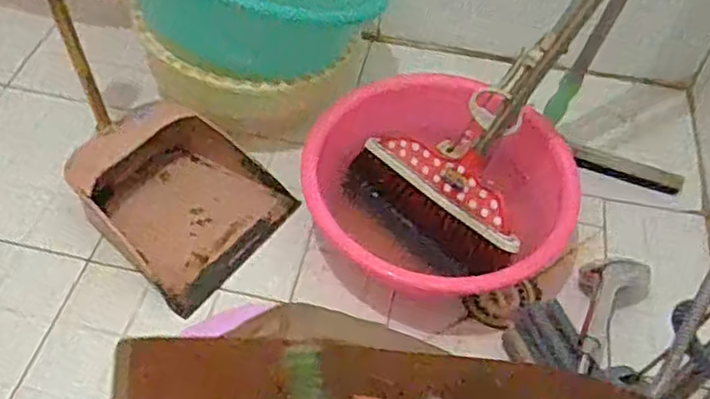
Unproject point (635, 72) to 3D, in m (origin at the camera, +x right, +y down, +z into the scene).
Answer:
(0.587, -0.266, 1.404)

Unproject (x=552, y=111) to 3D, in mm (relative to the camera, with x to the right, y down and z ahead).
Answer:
(339, -151, 1152)

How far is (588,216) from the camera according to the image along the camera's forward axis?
1.16 metres

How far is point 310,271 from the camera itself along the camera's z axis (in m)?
1.04

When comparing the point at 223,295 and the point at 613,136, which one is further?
the point at 613,136

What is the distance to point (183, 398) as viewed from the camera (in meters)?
0.53

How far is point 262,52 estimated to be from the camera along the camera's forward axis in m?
1.14

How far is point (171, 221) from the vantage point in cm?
107.2

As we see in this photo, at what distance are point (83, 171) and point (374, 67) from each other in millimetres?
661

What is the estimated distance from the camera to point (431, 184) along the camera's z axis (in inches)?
39.26

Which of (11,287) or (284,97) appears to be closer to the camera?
(11,287)

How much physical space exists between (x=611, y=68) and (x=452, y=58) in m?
0.35

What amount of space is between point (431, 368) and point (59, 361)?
1.935ft

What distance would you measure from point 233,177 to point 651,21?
0.90 meters

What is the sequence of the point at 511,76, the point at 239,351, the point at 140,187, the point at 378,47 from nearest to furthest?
the point at 239,351
the point at 511,76
the point at 140,187
the point at 378,47

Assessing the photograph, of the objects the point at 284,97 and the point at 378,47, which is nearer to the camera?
the point at 284,97

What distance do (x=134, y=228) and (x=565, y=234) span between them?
2.141 ft

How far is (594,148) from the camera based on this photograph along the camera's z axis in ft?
4.08

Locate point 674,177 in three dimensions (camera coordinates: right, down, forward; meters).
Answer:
(0.555, -0.038, 1.165)

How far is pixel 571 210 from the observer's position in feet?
3.10

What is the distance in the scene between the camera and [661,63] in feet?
4.47

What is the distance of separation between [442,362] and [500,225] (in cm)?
38.3

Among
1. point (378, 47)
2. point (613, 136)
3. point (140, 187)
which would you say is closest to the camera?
point (140, 187)
